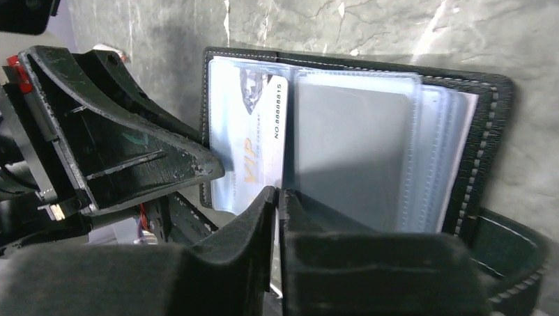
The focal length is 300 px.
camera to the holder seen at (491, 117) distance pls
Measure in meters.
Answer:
0.083m.
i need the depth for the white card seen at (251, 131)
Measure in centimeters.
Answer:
16.2cm.
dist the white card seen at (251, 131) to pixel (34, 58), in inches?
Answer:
4.9in.
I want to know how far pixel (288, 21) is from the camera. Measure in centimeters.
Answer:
14.1cm.
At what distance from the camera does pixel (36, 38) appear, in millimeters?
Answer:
203mm.
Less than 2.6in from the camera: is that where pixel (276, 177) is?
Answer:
No.
